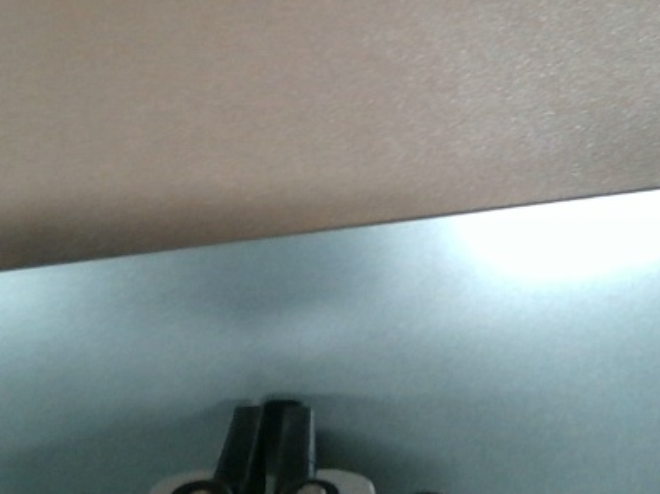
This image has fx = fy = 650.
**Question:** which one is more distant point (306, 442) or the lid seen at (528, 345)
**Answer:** The lid seen at (528, 345)

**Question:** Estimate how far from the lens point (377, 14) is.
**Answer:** Roughly 16.7 centimetres

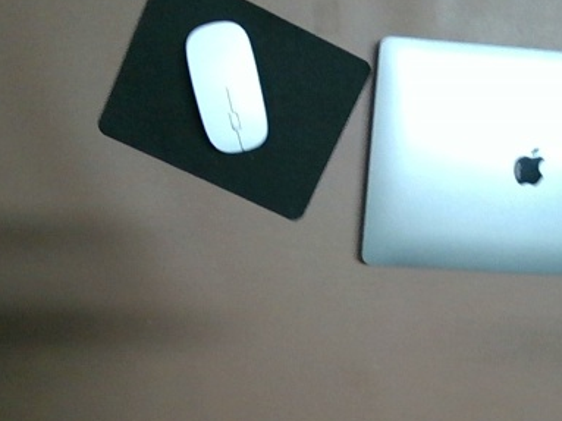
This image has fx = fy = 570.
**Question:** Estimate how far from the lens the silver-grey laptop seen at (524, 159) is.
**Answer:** Roughly 53.6 centimetres

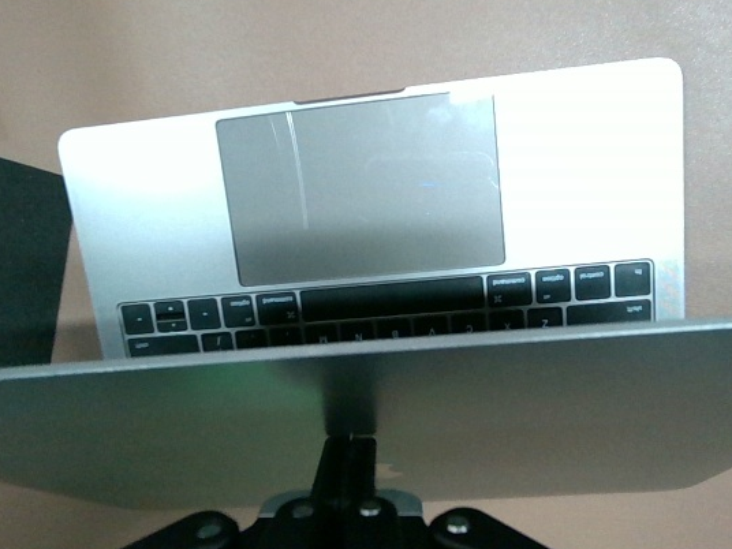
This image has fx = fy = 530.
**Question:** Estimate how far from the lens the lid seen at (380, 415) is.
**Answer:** Roughly 14.9 centimetres

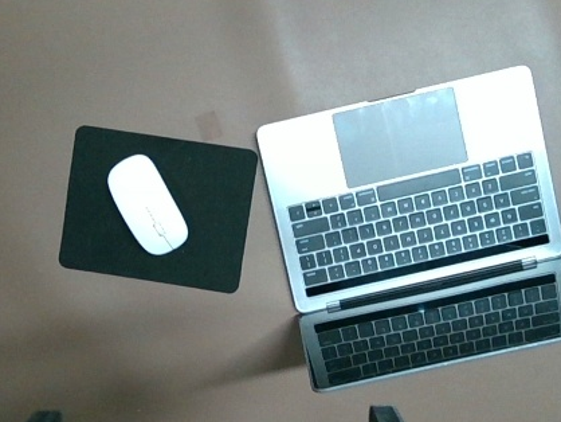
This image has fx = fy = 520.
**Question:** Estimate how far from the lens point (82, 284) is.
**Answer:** Roughly 57.7 centimetres

